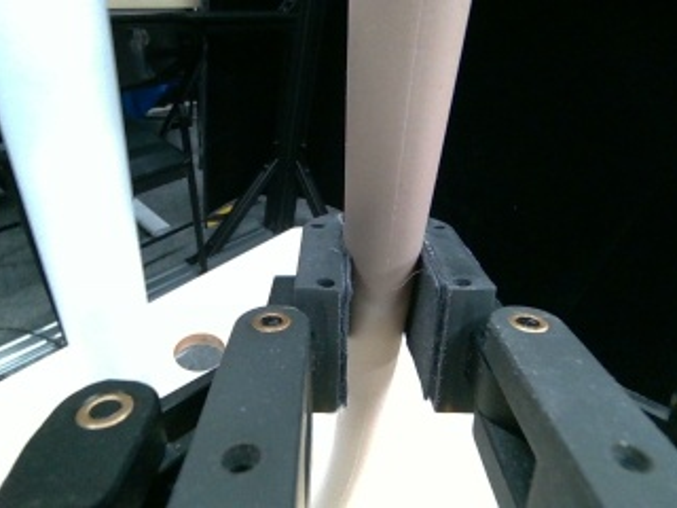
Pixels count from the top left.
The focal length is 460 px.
camera range to the pole at (64, 159) - 83 mm
range to pixel (248, 185) - 1536 mm
shallower of pixel (360, 113) and pixel (491, 123) - Pixel (360, 113)
the handle at (403, 136) observed depth - 74 mm
pixel (474, 286) or pixel (635, 367) in front - Pixel (474, 286)
pixel (15, 445) depth - 348 mm
